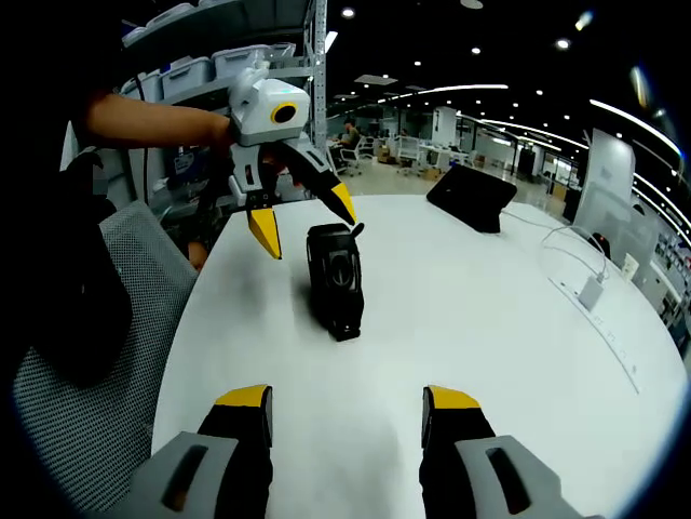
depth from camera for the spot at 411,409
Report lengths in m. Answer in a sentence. The spot at 411,409 appears at a camera distance of 0.157m.
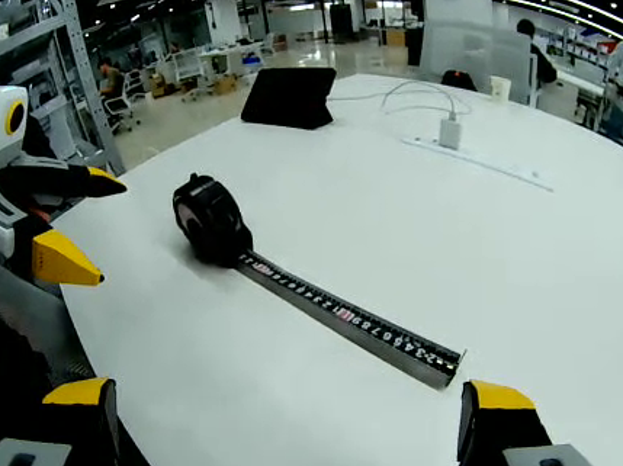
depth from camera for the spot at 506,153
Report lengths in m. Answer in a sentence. The spot at 506,153 appears at a camera distance of 0.483m.
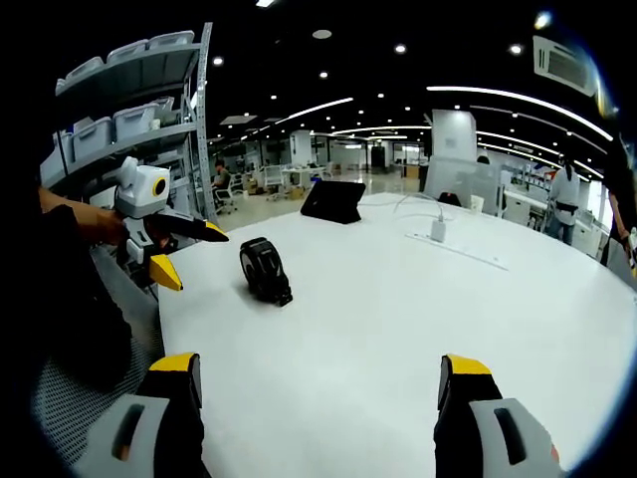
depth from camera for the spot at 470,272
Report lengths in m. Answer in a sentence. The spot at 470,272 appears at a camera distance of 0.347m.
